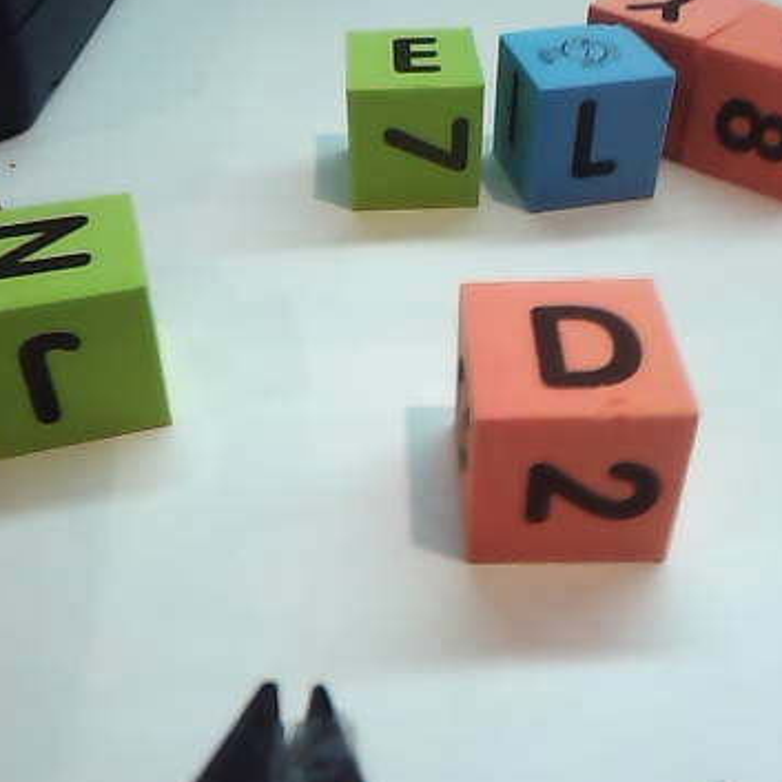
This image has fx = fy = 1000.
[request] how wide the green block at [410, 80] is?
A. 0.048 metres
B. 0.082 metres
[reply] A
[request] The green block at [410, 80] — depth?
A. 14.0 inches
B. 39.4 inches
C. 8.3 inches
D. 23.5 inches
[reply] A
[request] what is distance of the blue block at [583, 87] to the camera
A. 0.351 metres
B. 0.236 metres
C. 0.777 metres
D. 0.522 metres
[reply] A
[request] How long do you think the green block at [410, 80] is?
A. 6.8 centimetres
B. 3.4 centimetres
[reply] A
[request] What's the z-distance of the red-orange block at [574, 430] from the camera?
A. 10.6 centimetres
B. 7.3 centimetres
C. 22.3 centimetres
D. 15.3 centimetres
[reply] C
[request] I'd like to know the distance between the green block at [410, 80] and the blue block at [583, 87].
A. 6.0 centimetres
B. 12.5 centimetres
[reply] A
